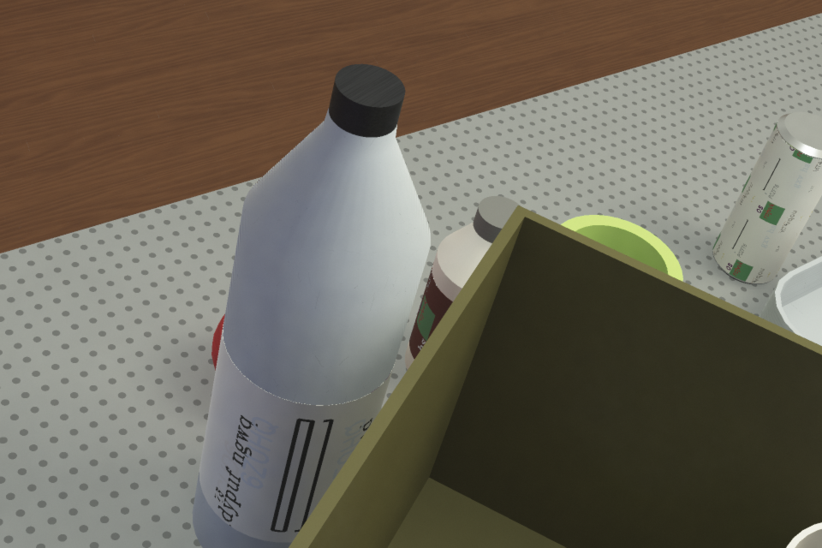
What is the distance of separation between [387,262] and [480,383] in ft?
0.59

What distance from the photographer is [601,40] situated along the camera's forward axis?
263.2 centimetres

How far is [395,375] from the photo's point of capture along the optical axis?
2.774 feet

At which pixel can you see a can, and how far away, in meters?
(773, 201), 0.937 meters

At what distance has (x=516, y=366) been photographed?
27.63 inches

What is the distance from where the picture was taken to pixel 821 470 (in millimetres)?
654

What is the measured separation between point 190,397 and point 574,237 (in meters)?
0.29

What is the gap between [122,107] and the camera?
2.14 metres

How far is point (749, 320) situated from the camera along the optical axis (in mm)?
620

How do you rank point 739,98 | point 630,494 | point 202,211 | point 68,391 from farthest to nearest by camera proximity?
point 739,98 → point 202,211 → point 68,391 → point 630,494

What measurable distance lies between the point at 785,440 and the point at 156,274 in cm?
43.0

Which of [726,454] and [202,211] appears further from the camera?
[202,211]

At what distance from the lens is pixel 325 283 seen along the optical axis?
0.56 meters

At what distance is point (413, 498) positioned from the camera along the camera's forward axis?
2.490ft

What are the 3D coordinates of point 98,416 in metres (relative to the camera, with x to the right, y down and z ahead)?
(-0.188, 0.086, 0.770)

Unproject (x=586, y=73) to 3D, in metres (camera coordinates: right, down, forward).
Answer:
(0.348, -0.398, 2.531)

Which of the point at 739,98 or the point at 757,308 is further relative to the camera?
the point at 739,98

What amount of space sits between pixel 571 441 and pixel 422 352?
19.0cm
